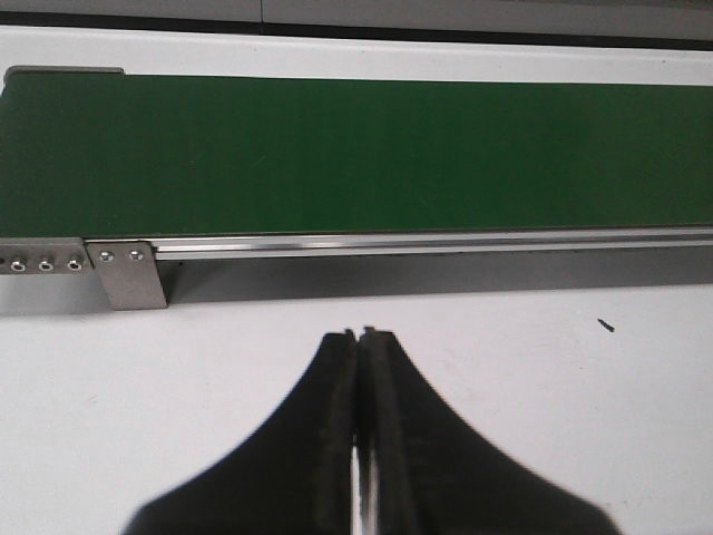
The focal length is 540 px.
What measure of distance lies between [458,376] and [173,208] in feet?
0.672

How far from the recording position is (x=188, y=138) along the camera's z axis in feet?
1.180

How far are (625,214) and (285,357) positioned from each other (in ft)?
0.781

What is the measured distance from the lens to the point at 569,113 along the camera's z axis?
0.420m

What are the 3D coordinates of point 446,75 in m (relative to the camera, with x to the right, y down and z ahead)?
(0.090, -0.170, 0.557)

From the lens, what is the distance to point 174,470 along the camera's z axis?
29.9cm

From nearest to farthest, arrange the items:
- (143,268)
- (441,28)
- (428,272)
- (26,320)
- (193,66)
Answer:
(143,268), (26,320), (428,272), (193,66), (441,28)

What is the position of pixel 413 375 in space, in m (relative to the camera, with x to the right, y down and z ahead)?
(0.010, 0.024, 0.098)

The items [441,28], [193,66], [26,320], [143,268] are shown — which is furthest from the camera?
[441,28]

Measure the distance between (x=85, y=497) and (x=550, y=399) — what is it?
0.274 metres

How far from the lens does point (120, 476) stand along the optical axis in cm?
29.4

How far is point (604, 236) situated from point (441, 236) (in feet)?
0.356

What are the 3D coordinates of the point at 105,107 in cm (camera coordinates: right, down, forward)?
(-17.0, -9.1, 37.0)

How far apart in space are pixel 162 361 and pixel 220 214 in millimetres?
98

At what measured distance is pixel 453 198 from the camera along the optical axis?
0.350 meters

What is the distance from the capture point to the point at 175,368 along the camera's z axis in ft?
1.097

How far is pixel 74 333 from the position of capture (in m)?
0.341

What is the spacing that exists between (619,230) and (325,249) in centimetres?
18.9

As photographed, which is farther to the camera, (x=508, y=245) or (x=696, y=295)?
(x=696, y=295)

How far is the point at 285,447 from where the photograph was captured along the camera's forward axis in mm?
73

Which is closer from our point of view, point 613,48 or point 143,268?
point 143,268

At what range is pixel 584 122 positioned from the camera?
1.362ft

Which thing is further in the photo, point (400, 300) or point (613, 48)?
point (613, 48)
